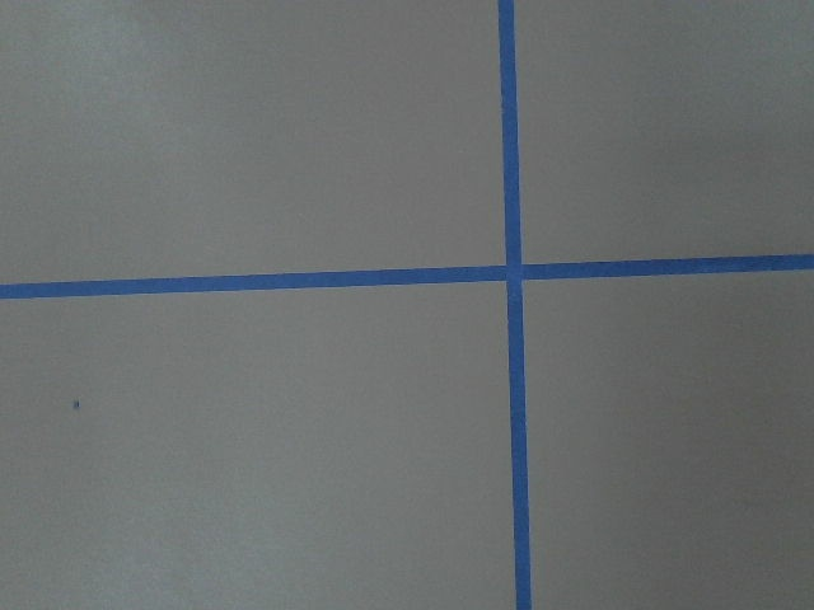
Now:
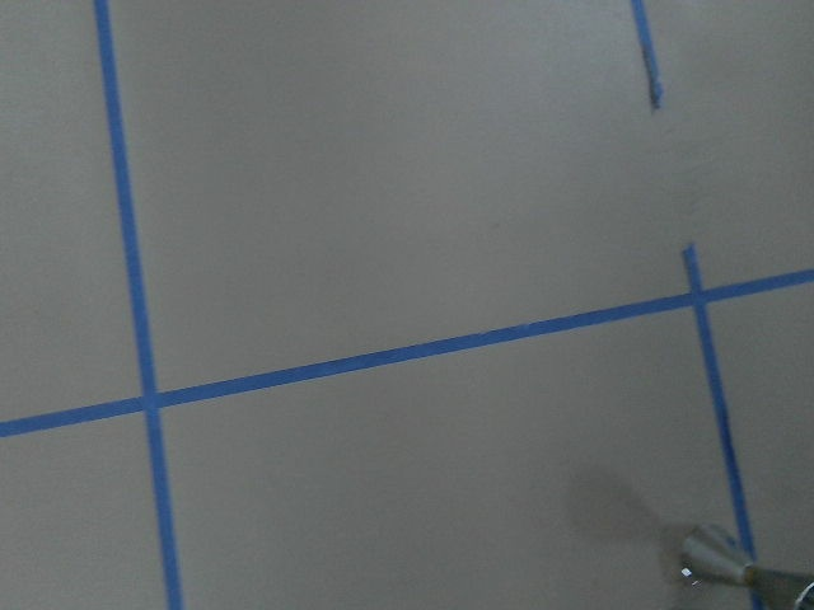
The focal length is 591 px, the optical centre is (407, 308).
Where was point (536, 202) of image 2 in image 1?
out of view
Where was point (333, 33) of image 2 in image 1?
out of view
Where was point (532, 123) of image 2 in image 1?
out of view
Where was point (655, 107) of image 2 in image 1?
out of view
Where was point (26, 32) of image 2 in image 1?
out of view
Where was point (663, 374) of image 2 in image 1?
out of view
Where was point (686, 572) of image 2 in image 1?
out of view
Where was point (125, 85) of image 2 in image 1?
out of view
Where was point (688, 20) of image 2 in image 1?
out of view
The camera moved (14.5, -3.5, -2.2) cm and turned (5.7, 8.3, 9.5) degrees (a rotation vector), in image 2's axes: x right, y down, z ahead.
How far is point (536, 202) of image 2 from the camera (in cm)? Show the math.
In image 1: out of view, so can't triangulate
Estimated depth ≈ 43.2 cm
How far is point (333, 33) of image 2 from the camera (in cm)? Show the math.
In image 1: out of view, so can't triangulate
Estimated depth ≈ 42.8 cm
